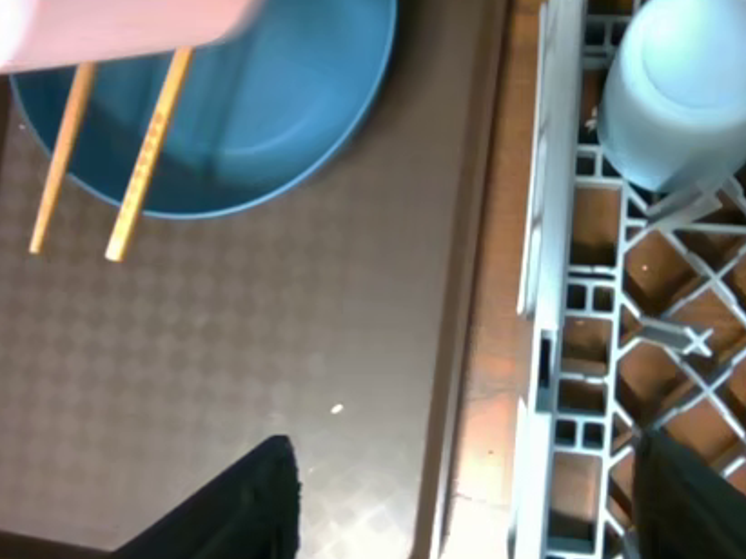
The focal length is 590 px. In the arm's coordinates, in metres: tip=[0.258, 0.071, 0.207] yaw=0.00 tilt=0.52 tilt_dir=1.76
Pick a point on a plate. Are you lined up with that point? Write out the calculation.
Plate: pixel (282, 82)
Where the gripper would land: (499, 367)
Error right in the image ≈ -0.119 m
Error up in the image ≈ 0.155 m
Image right, in the arm's axes = (cos(yaw), sin(yaw)) = (cos(0.00), sin(0.00)) = (1.000, 0.000)
Image up, in the arm's axes = (-sin(yaw), cos(yaw)) = (0.000, 1.000)
Move = error right × image right + error up × image up = -0.119 × (1.000, 0.000) + 0.155 × (0.000, 1.000) = (-0.119, 0.155) m
New position = tip + move = (0.258, 0.071) + (-0.119, 0.155) = (0.139, 0.226) m
Length of the move = √((-0.119)² + 0.155²) = 0.195 m
Lined up (within 0.02 m)? 0.195 ≥ 0.02, so no
